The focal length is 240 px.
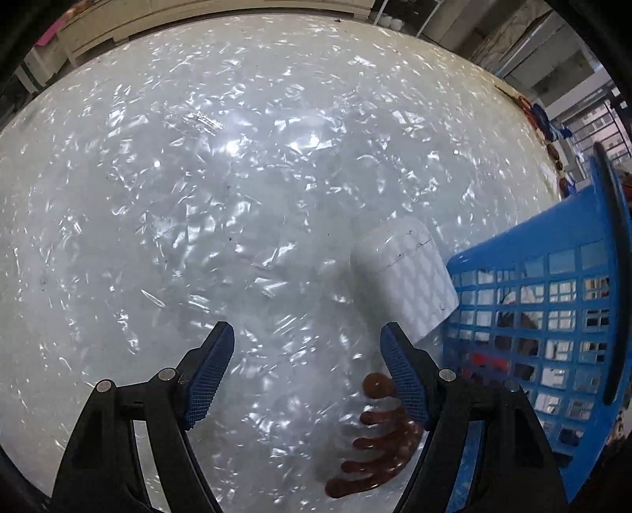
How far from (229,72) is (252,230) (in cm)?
15.2

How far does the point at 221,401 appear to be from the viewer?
121 millimetres

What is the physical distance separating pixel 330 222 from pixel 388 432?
0.146 m

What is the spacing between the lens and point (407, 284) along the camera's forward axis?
4.73 inches

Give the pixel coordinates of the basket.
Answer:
[552, 315]

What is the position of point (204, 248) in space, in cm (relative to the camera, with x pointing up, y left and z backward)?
(0.8, 6.2, -13.3)

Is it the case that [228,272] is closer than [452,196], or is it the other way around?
[228,272]

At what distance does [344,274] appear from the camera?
0.146 meters

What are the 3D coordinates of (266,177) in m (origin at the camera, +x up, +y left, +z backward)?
(0.054, 0.028, -0.146)

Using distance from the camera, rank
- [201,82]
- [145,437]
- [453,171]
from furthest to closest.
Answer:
[453,171] → [201,82] → [145,437]

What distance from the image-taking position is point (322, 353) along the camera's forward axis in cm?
13.6

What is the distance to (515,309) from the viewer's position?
8.6 centimetres

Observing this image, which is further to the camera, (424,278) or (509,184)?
(509,184)

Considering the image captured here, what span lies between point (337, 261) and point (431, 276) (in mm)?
57

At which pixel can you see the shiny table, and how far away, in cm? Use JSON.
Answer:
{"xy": [197, 177], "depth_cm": 13.8}

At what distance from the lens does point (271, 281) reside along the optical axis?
0.137 meters

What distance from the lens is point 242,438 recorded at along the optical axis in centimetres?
11.9

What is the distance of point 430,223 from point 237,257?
0.138m

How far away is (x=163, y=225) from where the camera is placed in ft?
0.425
